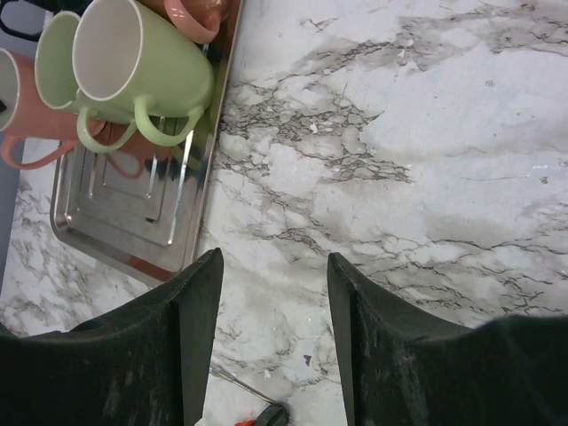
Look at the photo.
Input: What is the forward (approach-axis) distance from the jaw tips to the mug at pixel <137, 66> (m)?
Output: The gripper's remaining advance to be level with the mug at pixel <137, 66> is 0.162 m.
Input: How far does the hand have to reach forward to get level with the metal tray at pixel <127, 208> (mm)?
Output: Depth-wise, along the approach, the metal tray at pixel <127, 208> lies in front of the fingers by 188 mm.
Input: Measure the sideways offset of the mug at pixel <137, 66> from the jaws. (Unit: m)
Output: The left/right displacement of the mug at pixel <137, 66> relative to the tool tip is 0.101 m left.
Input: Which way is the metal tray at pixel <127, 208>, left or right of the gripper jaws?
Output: Compared with the jaws, the metal tray at pixel <127, 208> is off to the left.
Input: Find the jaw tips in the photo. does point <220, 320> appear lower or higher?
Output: Point <220, 320> is lower in the photo.
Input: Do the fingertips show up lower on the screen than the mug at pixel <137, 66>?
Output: Yes.
